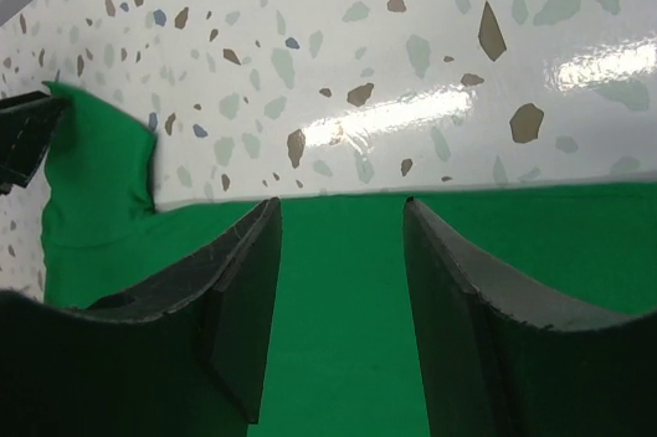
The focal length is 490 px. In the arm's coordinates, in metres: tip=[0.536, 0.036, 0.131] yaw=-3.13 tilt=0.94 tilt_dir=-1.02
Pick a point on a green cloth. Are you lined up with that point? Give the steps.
Green cloth: at (621, 246)
Where the gripper would land, going straight down: (474, 167)
Gap right in the image: about 0.067 m
Gap up in the image: about -0.030 m
Image right, in the arm's axes = (cos(yaw), sin(yaw)) = (cos(-3.13), sin(-3.13)) = (-1.000, -0.012)
Image up, in the arm's axes = (-sin(yaw), cos(yaw)) = (0.012, -1.000)
Move = gap right * image right + gap up * image up = 0.067 * (-1.000, -0.012) + (-0.030) * (0.012, -1.000) = (-0.067, 0.029) m
Target = tip + move = (0.536, 0.036) + (-0.067, 0.029) = (0.469, 0.065) m
Distance to move = sqrt((-0.067)^2 + 0.029^2) = 0.073 m
Lined up (within 0.02 m)? 0.073 >= 0.02, so no
